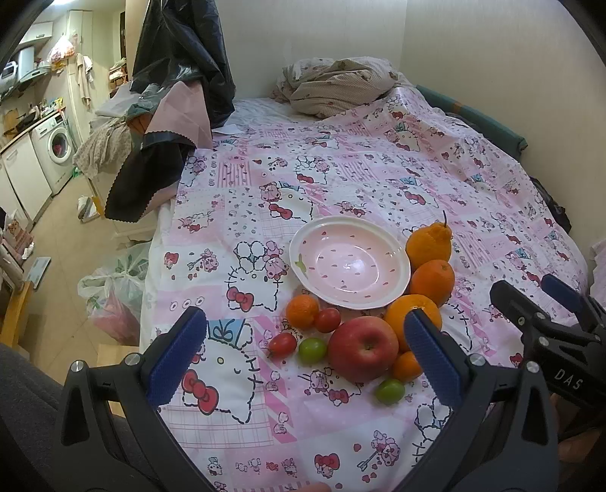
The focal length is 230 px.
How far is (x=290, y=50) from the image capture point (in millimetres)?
1207

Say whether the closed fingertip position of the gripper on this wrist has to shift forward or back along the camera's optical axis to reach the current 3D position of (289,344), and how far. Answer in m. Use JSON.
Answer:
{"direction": "forward", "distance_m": 0.129}

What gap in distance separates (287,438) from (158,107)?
0.636 m

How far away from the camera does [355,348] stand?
225 mm

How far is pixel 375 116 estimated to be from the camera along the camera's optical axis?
81.9 cm

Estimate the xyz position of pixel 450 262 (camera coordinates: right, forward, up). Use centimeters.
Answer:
(29.1, 40.1, -3.9)

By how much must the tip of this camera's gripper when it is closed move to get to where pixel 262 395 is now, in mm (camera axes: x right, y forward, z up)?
(-48, 93, -141)

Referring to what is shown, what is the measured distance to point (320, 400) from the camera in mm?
221

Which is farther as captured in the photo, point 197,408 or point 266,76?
point 266,76

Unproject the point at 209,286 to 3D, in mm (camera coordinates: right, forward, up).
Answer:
(-142, 323, -66)

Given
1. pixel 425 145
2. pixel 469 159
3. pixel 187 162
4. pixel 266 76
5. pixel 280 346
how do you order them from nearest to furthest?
pixel 280 346, pixel 187 162, pixel 469 159, pixel 425 145, pixel 266 76

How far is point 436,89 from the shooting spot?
116.8 cm

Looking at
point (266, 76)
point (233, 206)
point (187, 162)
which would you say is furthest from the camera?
point (266, 76)

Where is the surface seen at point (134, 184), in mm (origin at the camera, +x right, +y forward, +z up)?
(-377, 404, 129)

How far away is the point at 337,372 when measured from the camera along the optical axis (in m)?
0.246

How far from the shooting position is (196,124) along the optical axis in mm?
537

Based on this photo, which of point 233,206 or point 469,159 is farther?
point 469,159

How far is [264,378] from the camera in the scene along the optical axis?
9.38 inches

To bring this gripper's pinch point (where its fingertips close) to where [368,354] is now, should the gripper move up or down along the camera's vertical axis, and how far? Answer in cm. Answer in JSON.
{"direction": "down", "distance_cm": 8.4}

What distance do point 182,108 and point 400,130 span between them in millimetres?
760

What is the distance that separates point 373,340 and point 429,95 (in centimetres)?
156.7

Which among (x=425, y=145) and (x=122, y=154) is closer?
(x=122, y=154)

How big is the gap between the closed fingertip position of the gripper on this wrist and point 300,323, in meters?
0.163

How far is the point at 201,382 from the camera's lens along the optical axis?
22.2 cm

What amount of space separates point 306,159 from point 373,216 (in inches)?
10.77

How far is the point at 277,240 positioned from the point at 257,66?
147.0cm

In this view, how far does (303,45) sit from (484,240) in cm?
163.1
